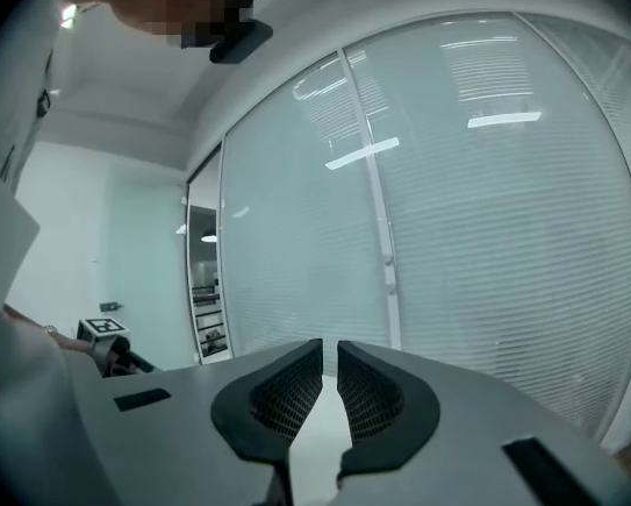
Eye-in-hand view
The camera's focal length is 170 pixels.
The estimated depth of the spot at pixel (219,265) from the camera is 48 in.
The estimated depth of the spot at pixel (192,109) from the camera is 71 in.
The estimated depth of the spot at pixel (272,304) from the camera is 35 in.
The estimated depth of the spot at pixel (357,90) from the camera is 25 in.
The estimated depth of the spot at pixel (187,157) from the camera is 73 in.
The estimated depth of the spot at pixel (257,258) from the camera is 38 in.
